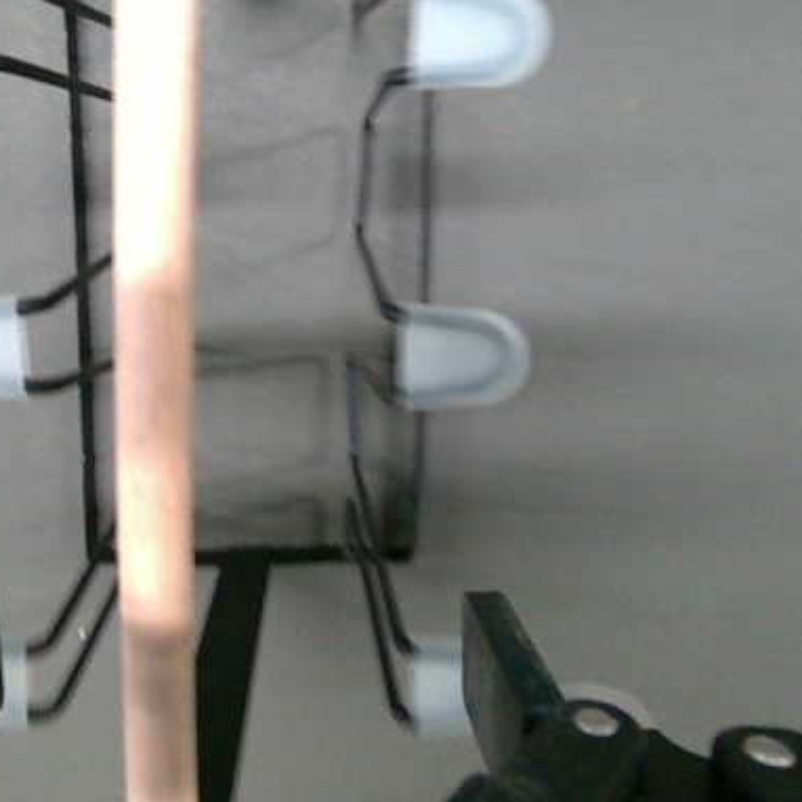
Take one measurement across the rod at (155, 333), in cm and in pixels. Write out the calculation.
Real size ≈ 1.3 cm
Edges: (114, 333), (192, 333)
Size in pixels = 192 - 114 = 78 px
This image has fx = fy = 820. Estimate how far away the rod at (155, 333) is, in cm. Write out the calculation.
Distance from the camera = focal length × real size / size in pixels = 820 × 1.3 / 78 = 13.7 cm
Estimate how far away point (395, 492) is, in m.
0.320
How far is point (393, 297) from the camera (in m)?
0.307
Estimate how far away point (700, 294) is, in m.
0.304
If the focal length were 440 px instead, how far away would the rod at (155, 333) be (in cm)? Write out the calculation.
Distance from the camera = focal length × real size / size in pixels = 440 × 1.3 / 78 = 7.3 cm
